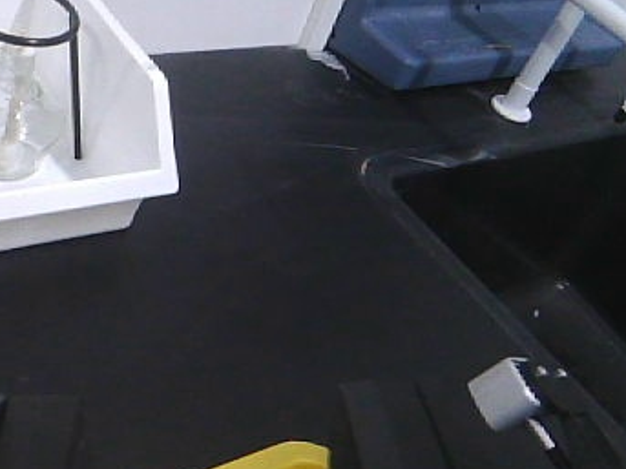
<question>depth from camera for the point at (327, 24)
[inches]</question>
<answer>36.7 inches.</answer>
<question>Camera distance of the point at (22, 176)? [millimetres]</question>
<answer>635 millimetres.</answer>
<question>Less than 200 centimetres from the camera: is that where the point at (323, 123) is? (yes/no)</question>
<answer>Yes.</answer>
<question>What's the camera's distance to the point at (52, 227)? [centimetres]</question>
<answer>58.4 centimetres.</answer>
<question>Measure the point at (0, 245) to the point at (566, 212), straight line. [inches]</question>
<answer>28.8 inches.</answer>
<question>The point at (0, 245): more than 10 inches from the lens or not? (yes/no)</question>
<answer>Yes.</answer>
